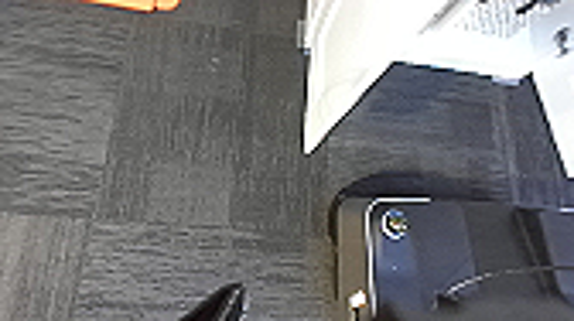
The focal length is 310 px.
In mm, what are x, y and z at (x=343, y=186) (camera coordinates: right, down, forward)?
(180, 51, 913)

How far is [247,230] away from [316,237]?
19.3 centimetres

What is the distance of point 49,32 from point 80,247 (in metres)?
0.616

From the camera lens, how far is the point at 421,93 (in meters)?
1.031

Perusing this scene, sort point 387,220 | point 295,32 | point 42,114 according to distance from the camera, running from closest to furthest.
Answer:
1. point 387,220
2. point 42,114
3. point 295,32

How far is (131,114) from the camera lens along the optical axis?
0.853m

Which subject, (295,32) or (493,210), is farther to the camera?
(295,32)

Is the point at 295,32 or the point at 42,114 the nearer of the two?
the point at 42,114

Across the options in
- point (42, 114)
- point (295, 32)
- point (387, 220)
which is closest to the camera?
point (387, 220)

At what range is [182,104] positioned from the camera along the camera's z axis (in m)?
0.885

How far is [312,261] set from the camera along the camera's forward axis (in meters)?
0.850

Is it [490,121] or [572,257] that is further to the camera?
[490,121]

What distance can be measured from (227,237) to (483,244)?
61.6cm

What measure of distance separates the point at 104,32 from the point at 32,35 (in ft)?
0.611

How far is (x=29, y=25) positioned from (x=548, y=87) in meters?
1.685

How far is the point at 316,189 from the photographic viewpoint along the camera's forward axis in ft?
2.943

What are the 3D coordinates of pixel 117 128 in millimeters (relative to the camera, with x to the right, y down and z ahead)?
(-453, -113, 838)

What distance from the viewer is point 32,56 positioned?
2.764ft

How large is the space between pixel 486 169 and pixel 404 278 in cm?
64.3

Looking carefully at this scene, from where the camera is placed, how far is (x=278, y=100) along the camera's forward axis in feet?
3.076

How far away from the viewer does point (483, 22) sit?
0.997 meters

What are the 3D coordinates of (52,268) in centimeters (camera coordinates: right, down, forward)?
(-56.1, 24.2, 74.2)

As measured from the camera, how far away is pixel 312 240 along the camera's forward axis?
86.3cm
